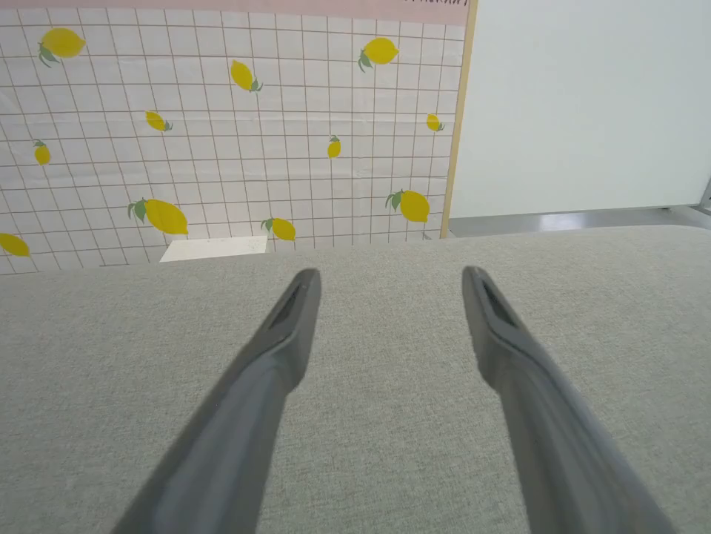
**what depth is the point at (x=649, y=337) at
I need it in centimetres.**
27.1

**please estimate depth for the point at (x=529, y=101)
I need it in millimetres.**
1012

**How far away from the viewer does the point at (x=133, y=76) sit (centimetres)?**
70.1

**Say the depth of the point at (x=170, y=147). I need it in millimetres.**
779

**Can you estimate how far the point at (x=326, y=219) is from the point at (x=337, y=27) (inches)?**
16.7

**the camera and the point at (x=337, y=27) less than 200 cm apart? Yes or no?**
yes

